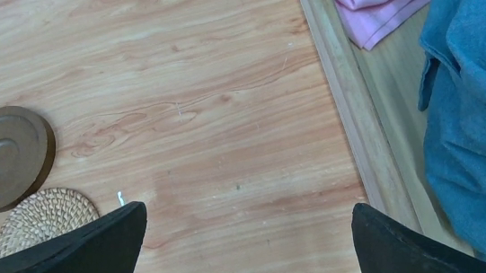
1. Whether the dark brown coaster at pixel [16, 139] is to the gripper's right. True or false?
false
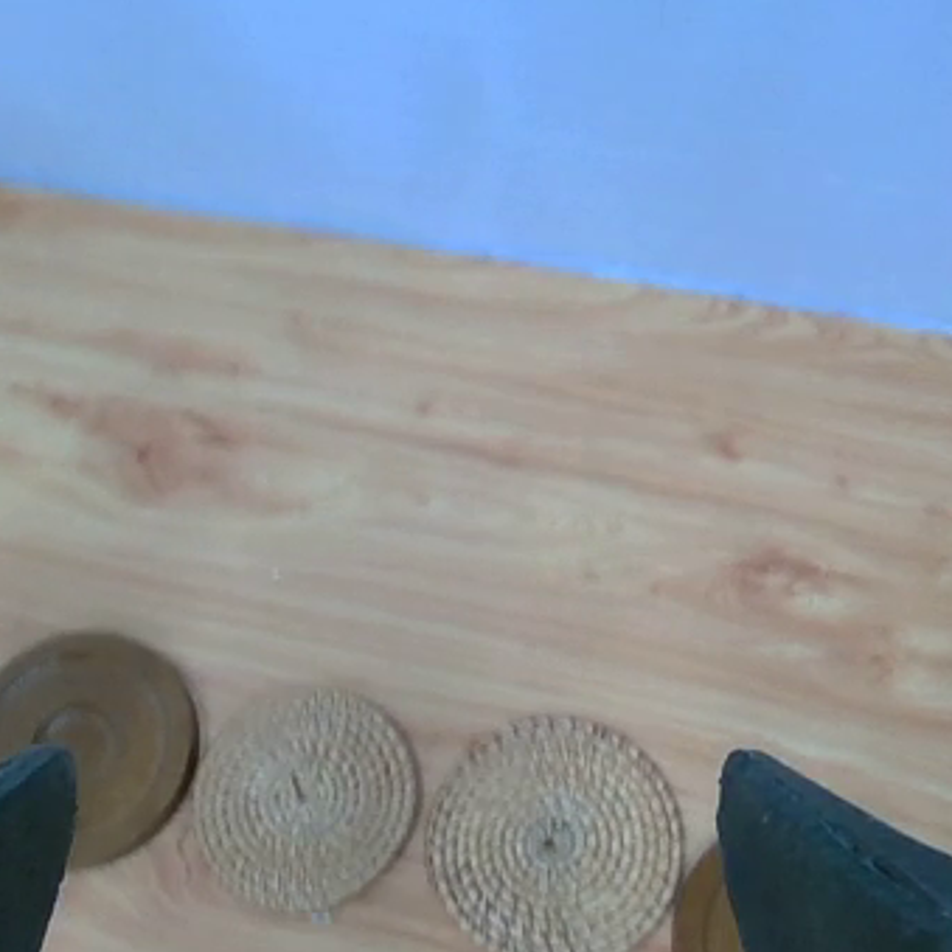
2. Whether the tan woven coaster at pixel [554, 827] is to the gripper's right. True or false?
true
